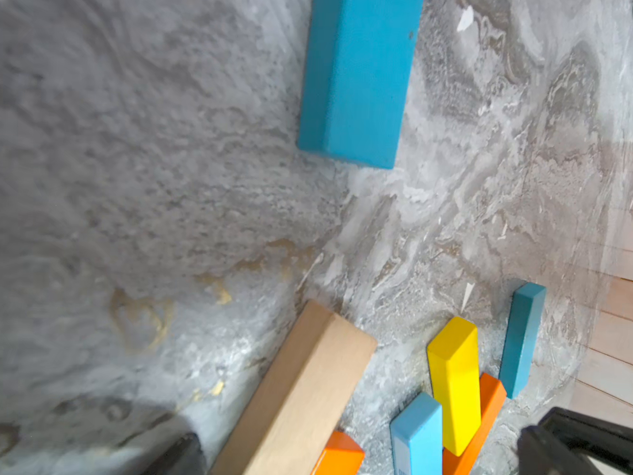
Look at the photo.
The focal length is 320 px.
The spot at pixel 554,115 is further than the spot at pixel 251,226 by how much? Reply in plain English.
4.2 inches farther.

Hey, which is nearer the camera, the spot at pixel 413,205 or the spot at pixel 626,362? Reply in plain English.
The spot at pixel 413,205 is closer.

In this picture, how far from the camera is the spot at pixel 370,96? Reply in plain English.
About 3.6 inches.

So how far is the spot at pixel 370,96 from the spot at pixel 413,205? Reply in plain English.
2.2 inches or so.

